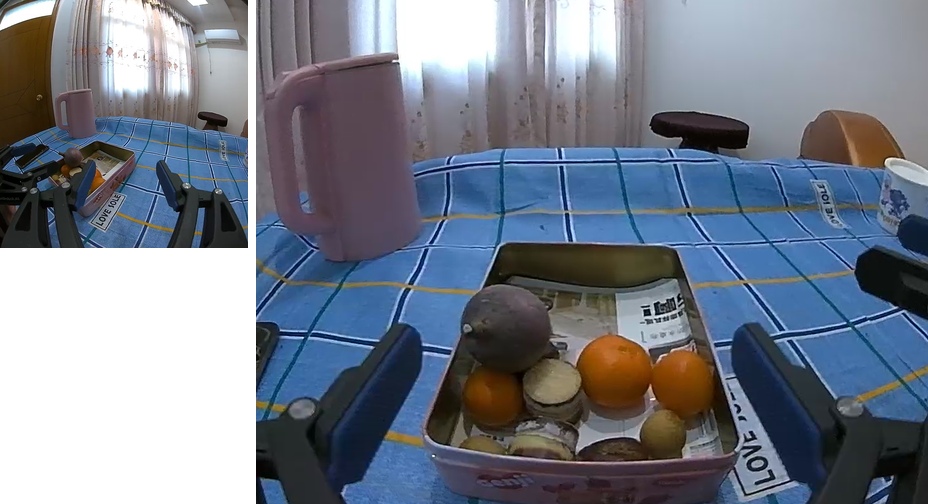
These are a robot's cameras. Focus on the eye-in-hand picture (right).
- width of the dark purple round fruit @ 508,319: 4.9 cm
- more remote of the dark purple round fruit @ 508,319 and the white mug @ 902,197: The white mug
- lens-to-rectangular tin @ 578,477 distance: 13.9 cm
- distance the pink kettle @ 347,159 to the blue checked tablecloth @ 742,229: 45.3 cm
